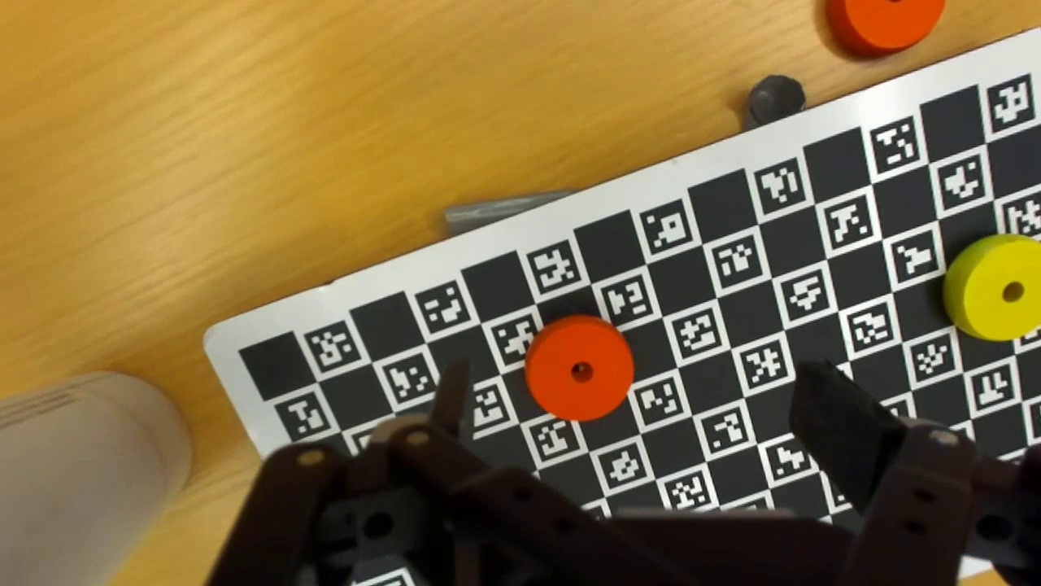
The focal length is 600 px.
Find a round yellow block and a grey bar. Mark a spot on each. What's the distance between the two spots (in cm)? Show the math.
Round yellow block: pixel (995, 290), depth: about 20.2 cm
Grey bar: pixel (505, 209), depth: about 20.6 cm
Difference across the image: about 16.8 cm
Depth difference = 20.6 - 20.2 = 0.4 cm
Total distance = sqrt(difference across the image^2 + depth difference^2) = sqrt(16.8^2 + 0.4^2) = 16.8 cm
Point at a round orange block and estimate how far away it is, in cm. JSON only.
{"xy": [579, 371], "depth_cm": 20.6}
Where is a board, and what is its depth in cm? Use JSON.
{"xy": [674, 163], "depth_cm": 19.5}
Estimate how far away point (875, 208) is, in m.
0.20
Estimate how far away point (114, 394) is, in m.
0.20
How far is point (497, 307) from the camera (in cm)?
20.3
